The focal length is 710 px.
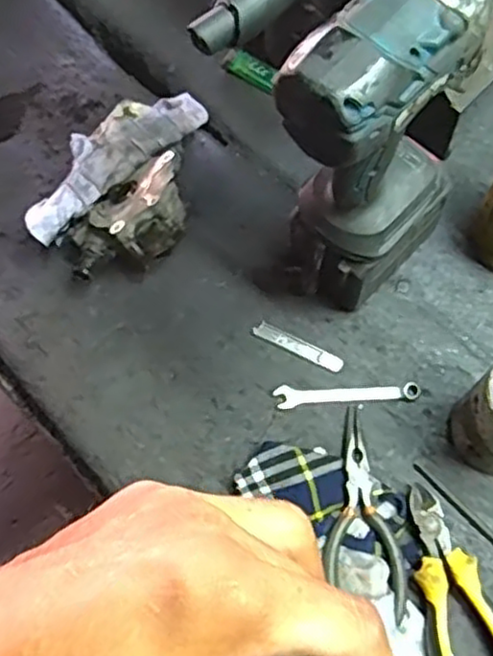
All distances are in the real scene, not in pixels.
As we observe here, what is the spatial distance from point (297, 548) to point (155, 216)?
36.6 centimetres

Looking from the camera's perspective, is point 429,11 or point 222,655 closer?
point 222,655

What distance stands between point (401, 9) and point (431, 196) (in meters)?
0.19

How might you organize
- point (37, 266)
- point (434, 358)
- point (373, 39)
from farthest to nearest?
point (37, 266)
point (434, 358)
point (373, 39)

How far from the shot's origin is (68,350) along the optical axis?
590 millimetres

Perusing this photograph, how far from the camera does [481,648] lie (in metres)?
0.49

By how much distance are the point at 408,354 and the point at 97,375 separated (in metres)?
0.25

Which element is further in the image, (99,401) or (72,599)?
(99,401)

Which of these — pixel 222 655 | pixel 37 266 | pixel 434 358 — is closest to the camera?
pixel 222 655

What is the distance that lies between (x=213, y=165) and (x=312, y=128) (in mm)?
323

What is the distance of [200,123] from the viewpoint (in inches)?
25.27

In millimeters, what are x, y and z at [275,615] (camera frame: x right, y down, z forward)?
(8, 74, 188)

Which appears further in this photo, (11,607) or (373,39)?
(373,39)

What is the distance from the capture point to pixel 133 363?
1.936 ft

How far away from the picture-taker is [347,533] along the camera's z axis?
515 mm

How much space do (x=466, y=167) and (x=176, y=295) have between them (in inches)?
11.32

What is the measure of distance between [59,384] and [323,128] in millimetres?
336

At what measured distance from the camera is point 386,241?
48.2 cm

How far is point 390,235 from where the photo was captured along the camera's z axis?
1.575ft

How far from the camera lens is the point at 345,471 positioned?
1.754 ft

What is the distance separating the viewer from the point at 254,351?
1.900 ft

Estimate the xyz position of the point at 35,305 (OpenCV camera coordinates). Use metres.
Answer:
(-0.178, -0.020, 0.613)

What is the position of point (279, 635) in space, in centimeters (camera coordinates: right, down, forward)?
(0.9, 8.0, 18.9)
